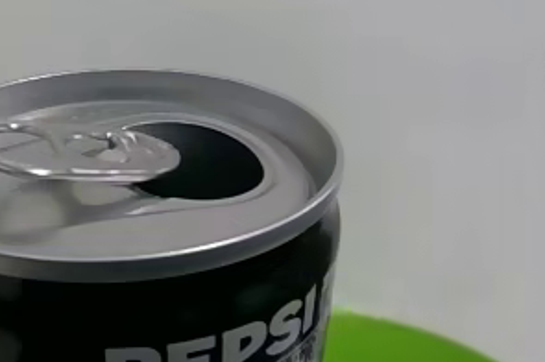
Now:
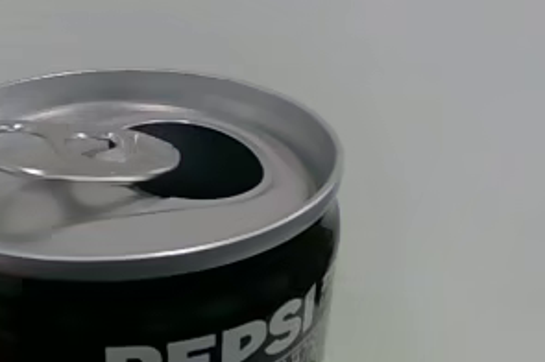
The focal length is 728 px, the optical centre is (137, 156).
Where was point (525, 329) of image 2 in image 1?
[453, 292]
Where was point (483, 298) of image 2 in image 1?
[423, 259]
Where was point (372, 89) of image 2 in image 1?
[358, 101]
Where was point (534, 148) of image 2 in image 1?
[463, 165]
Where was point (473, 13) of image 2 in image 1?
[424, 71]
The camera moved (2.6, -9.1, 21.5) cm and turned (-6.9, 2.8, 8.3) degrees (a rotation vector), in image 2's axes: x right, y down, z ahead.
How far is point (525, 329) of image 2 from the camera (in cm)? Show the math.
In image 1: (453, 292)
Lens distortion: small
Corrected for the turn = (453, 292) rotated by (6.9, -2.8, -8.3) degrees = (418, 159)
Shift in y = 159 - 329 = -170 px
Pixels from centre = 159 - 156 = 3 px
Depth = (focal length · move down - pixels from centre · move ahead) / shift = (728 · (-9.1) - 3 · 21.5) / (-170) = (-6624.8 - 64.5) / (-170) = -6689.3 / (-170) = 39.3 cm
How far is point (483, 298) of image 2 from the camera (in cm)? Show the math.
In image 1: (423, 259)
Lens distortion: small
Corrected for the turn = (423, 259) rotated by (6.9, -2.8, -8.3) degrees = (386, 131)
Shift in y = 131 - 298 = -167 px
Pixels from centre = 131 - 156 = -25 px
Depth = (focal length · move down - pixels from centre · move ahead) / shift = (728 · (-9.1) - (-25) · 21.5) / (-167) = (-6624.8 - (-537.5)) / (-167) = -6087.3 / (-167) = 36.5 cm
